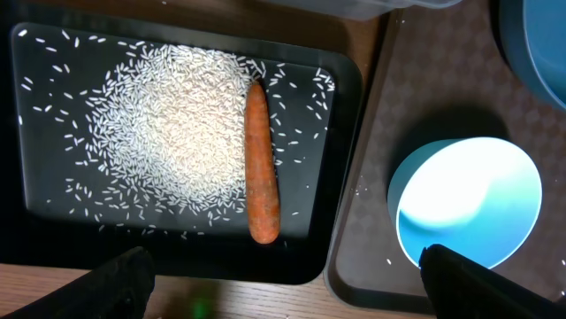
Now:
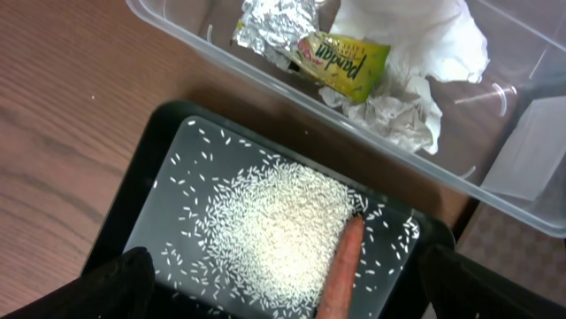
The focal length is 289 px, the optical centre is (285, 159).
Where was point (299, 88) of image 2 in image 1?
out of view
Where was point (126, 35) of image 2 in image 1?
out of view
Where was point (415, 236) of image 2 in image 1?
[330, 88]
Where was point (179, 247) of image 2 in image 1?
[81, 179]
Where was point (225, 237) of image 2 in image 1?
[123, 154]
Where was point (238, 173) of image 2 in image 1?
[106, 77]
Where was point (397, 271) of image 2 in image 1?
[322, 133]
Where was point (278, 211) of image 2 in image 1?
[165, 106]
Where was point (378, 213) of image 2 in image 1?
[281, 74]
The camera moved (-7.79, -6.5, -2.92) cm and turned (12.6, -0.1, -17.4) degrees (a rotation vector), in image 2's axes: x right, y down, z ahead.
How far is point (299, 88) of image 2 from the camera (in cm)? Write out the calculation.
Match in image 1: out of view, so can't triangulate
Depth ≈ 25.9 cm
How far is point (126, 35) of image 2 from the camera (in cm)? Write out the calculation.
Match in image 1: out of view, so can't triangulate
Depth ≈ 25.9 cm
